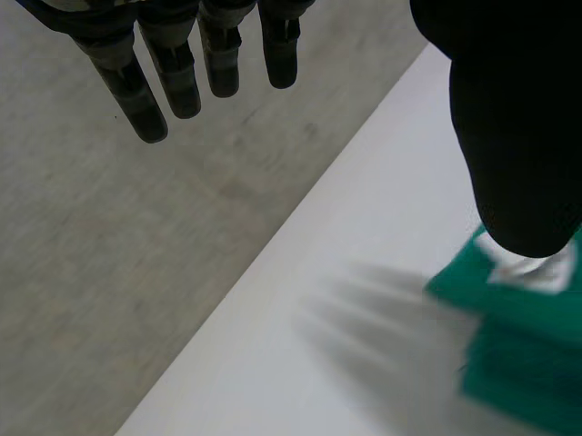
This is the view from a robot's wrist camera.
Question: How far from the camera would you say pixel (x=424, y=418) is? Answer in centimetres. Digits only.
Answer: 19.2

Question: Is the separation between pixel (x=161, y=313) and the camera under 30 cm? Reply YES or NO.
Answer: NO

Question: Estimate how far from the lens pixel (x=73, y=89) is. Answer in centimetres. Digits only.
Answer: 51.7

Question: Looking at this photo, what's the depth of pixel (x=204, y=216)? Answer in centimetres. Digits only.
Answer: 60.0

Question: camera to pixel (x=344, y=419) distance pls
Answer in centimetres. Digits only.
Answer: 22.8

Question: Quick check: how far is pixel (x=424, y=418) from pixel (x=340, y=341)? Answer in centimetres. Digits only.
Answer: 10.0

